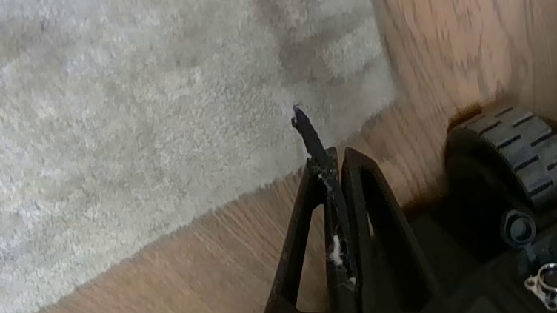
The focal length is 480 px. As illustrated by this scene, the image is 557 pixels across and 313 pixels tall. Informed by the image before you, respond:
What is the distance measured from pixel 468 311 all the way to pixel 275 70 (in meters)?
0.228

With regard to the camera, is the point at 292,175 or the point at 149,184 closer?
the point at 149,184

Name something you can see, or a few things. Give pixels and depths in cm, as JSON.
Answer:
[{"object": "ridged rubber wheel", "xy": [521, 145], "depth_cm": 40.6}, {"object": "small metal socket", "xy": [555, 282], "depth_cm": 32.4}]

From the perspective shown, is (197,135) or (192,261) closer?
(197,135)

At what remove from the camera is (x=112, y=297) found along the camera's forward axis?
466mm

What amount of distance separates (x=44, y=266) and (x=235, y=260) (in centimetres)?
17.8

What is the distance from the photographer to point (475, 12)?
0.432 m

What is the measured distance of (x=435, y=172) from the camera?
1.748 ft

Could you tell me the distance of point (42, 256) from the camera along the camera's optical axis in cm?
40.3

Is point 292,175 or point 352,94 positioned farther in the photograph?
point 292,175

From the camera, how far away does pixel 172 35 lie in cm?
33.7

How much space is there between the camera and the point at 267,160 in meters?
0.415

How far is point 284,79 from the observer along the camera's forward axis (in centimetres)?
37.8

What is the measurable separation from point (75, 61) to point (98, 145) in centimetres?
6.6

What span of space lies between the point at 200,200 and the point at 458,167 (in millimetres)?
253

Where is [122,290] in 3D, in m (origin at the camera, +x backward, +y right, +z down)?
(-0.465, -0.151, 0.130)

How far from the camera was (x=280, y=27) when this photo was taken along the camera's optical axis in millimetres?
356

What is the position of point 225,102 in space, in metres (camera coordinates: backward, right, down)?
(-0.376, -0.041, -0.042)
